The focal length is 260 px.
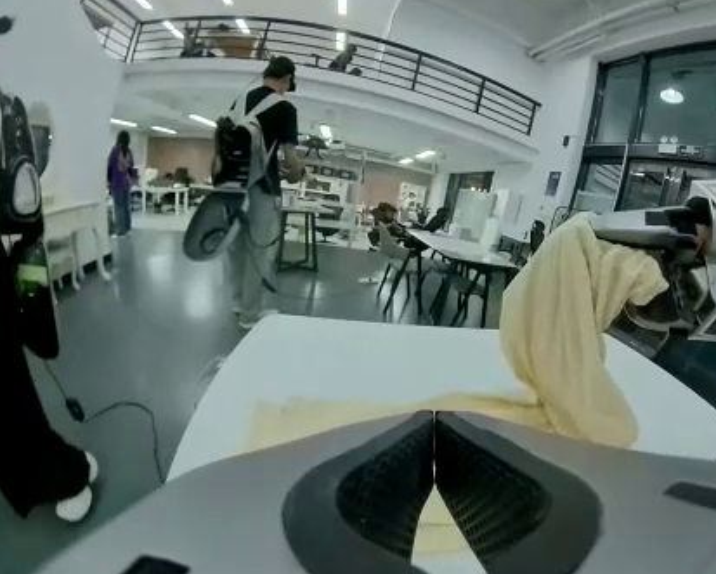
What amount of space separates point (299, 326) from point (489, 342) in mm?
484

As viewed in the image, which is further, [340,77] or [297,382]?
[340,77]

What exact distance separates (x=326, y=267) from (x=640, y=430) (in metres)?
3.489

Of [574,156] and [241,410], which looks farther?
[574,156]

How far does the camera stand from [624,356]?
0.561 m

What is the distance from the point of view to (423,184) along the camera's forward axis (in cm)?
761.7

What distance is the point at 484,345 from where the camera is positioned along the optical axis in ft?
1.996

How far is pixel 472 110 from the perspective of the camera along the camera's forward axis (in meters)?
4.111

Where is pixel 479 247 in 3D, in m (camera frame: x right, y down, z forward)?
(1.130, -0.384, 2.269)

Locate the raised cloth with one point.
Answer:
(569,335)

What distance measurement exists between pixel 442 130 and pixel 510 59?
237.9 centimetres

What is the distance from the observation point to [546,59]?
348.1 centimetres

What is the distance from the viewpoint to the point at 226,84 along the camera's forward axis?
144.76 inches

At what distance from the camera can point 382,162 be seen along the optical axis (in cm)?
772.2

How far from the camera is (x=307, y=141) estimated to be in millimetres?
4160

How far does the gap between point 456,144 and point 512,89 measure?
5.441 ft

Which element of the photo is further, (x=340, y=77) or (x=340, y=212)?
(x=340, y=212)

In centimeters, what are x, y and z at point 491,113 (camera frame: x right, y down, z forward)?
(245.0, -351.1, 413.9)
